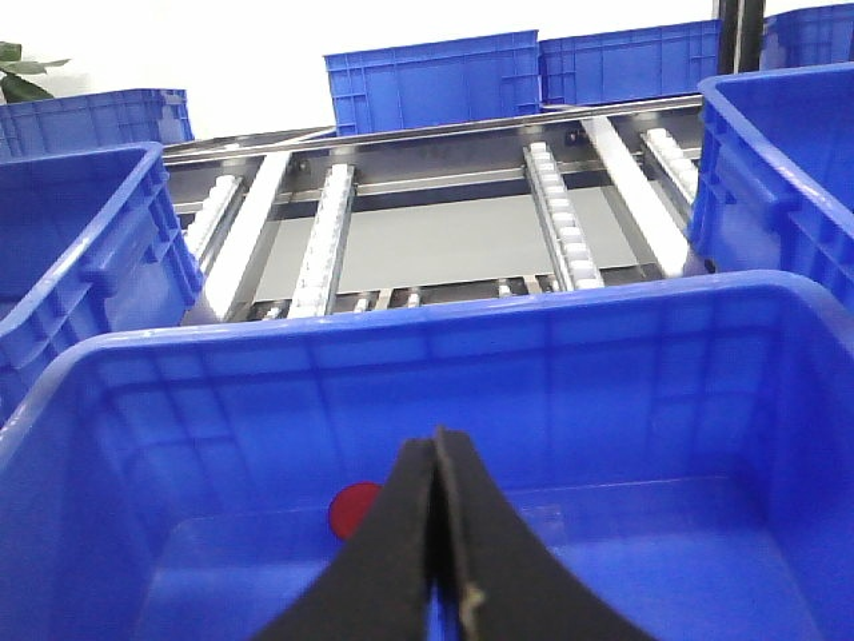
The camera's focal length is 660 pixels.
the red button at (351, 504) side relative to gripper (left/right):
left
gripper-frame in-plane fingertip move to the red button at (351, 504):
left by 4.5 centimetres, down by 16.9 centimetres
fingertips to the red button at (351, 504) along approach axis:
21.6 centimetres
